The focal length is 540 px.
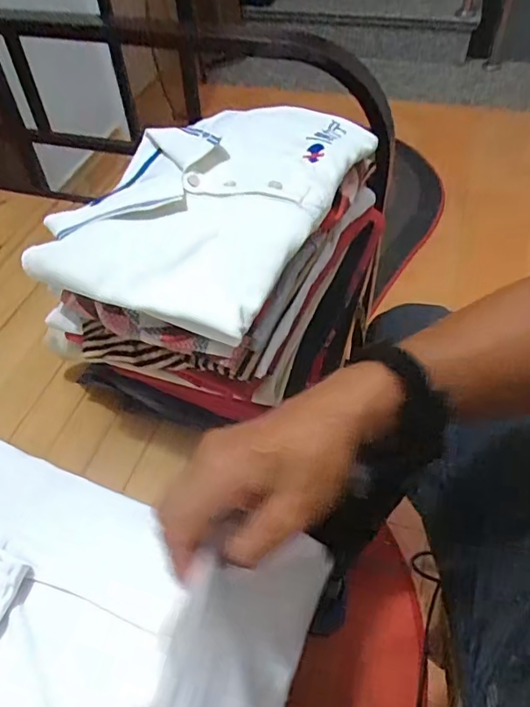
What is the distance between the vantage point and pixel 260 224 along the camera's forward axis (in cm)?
47.5

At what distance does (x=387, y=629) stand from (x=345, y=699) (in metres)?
0.11

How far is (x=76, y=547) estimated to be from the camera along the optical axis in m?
0.49

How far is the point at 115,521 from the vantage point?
50.0 centimetres

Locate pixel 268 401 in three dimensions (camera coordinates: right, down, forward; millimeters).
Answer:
(3, 42, 474)

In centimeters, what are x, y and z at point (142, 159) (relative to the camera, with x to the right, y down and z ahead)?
(-13.1, -20.7, 57.7)

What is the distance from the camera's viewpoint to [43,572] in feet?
1.57

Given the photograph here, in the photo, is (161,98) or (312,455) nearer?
(312,455)

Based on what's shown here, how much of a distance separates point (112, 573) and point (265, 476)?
255mm

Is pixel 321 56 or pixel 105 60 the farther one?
pixel 105 60

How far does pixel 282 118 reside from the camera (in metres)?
0.56

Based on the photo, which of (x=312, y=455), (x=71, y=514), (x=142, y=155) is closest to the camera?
(x=312, y=455)

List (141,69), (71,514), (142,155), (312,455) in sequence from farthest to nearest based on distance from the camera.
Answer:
1. (141,69)
2. (142,155)
3. (71,514)
4. (312,455)

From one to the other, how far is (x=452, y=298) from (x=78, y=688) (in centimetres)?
176.6

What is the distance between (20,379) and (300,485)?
0.46m

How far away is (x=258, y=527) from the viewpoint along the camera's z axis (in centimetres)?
30.5

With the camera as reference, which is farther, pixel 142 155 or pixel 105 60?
pixel 105 60

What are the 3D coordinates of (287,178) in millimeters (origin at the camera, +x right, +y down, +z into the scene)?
(19, -152, 470)

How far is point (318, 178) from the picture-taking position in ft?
1.51

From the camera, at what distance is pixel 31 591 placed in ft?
1.54

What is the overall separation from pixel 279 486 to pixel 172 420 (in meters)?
0.28

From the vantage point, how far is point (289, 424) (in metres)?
0.31

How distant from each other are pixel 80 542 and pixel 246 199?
34.2cm
